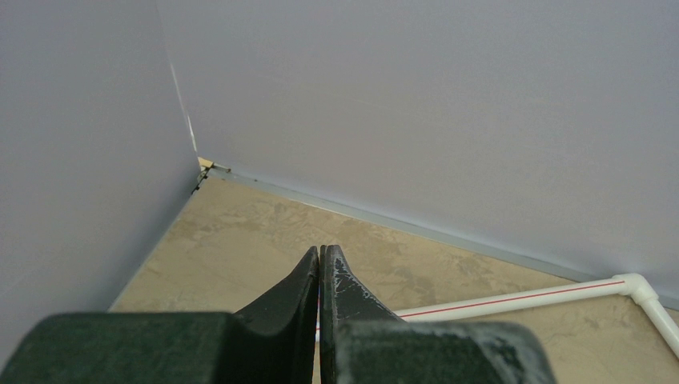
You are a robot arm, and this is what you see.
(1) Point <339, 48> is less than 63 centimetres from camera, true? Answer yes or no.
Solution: Yes
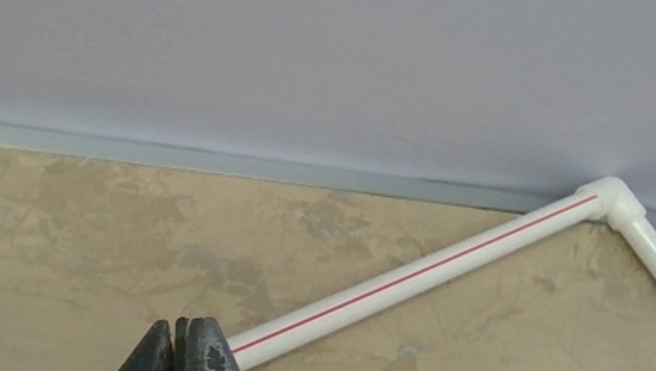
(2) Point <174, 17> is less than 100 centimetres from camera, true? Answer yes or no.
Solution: Yes
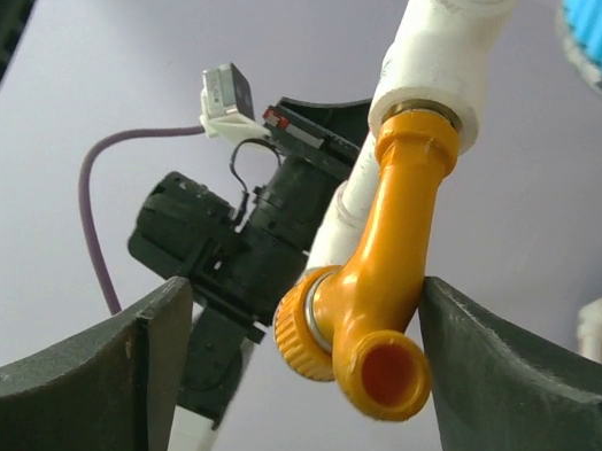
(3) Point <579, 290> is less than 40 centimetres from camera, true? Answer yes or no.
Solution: No
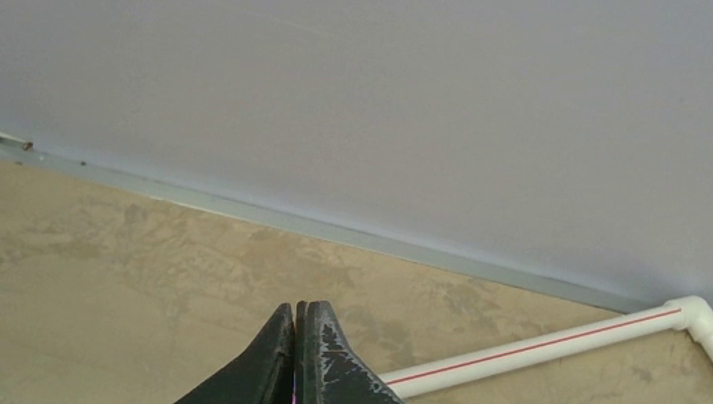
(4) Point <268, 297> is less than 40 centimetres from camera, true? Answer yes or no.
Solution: No
